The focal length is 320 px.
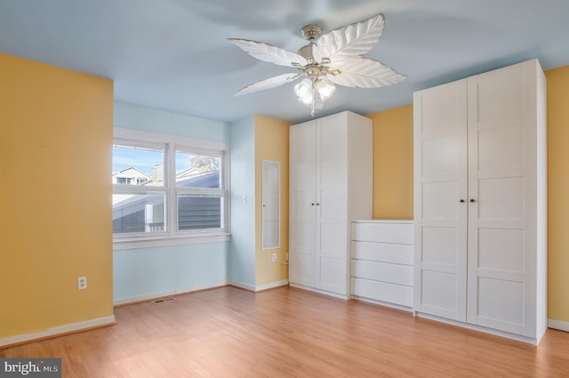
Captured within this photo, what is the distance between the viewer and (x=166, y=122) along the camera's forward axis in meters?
4.19

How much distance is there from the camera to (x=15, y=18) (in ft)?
6.93

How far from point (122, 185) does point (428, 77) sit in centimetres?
361

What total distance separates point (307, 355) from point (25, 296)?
7.81 feet

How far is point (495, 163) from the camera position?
281cm

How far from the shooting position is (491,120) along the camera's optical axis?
285 cm

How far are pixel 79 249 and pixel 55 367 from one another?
1.04 metres

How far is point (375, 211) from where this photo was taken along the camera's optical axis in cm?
429

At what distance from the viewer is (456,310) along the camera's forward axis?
118 inches

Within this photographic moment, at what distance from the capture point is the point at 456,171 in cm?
304

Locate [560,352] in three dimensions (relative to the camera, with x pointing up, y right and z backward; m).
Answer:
(-1.26, 2.13, -2.47)

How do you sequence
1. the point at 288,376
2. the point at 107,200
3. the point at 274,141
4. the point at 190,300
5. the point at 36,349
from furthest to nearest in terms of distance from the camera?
the point at 274,141
the point at 190,300
the point at 107,200
the point at 36,349
the point at 288,376

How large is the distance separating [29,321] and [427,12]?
3.85 metres

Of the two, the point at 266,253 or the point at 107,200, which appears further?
the point at 266,253

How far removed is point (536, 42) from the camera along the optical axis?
8.01ft

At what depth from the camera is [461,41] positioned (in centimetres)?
243

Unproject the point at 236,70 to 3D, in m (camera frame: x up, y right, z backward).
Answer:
(1.09, -0.45, -2.95)

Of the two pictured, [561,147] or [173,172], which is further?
[173,172]

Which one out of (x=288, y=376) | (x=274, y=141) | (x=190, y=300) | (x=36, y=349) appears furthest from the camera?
(x=274, y=141)

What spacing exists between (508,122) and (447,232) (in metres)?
1.10

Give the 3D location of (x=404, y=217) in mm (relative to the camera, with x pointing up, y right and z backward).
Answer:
(-352, 1491, -3959)

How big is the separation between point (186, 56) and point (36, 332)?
2642 mm

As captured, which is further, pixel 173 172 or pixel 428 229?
pixel 173 172
